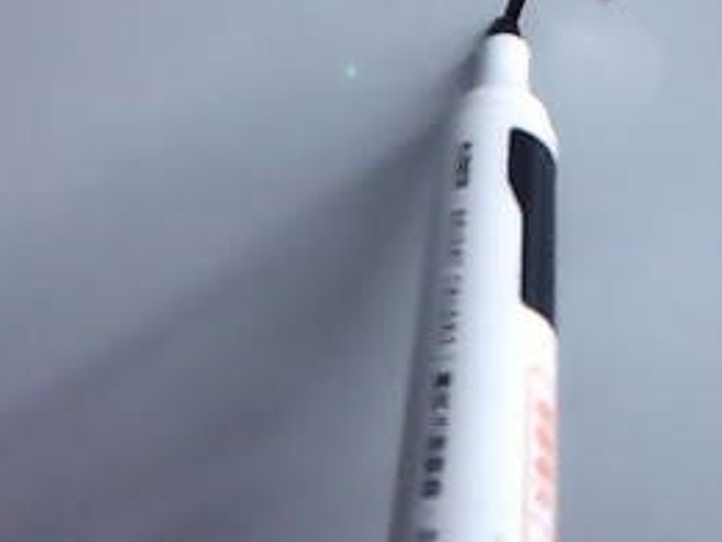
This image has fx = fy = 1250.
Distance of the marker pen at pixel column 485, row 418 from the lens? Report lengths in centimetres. 12.0 centimetres or so.
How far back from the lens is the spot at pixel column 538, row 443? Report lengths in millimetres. I'd say 121 millimetres.
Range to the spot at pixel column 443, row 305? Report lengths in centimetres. Roughly 13.1 centimetres from the viewpoint.
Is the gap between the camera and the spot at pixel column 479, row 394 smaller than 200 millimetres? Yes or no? Yes
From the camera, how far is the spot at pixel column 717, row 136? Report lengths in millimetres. I'd estimate 168 millimetres.
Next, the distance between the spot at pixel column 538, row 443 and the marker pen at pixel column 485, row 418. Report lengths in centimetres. roughly 0.6 centimetres
